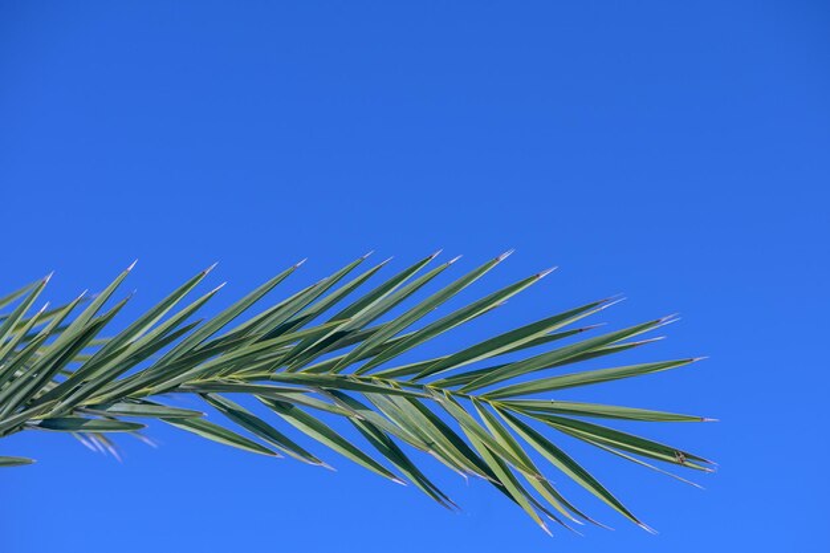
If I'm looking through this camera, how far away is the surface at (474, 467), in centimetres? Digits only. 185.3
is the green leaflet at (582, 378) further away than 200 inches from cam No.
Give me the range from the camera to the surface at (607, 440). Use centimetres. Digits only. 188.1
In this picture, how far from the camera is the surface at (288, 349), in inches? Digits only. 78.5
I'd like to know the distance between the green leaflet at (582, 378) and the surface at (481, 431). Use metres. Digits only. 0.156
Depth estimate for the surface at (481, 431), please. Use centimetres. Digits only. 186.8
